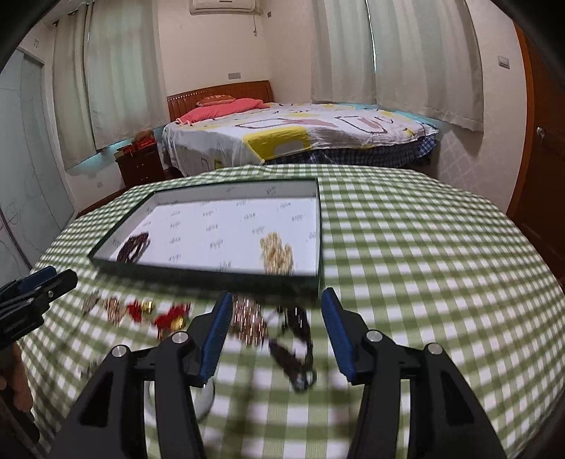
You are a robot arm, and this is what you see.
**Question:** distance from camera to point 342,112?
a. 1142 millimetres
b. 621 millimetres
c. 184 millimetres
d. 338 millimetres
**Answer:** a. 1142 millimetres

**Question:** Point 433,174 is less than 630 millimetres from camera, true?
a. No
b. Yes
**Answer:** a. No

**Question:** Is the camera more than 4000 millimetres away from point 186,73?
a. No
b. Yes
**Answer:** a. No

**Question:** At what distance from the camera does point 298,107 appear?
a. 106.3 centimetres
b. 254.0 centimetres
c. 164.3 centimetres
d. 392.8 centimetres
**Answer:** c. 164.3 centimetres

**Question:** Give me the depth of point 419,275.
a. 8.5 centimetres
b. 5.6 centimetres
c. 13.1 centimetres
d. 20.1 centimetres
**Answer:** d. 20.1 centimetres

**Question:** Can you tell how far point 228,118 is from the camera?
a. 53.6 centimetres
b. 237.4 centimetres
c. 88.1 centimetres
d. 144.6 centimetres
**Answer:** d. 144.6 centimetres

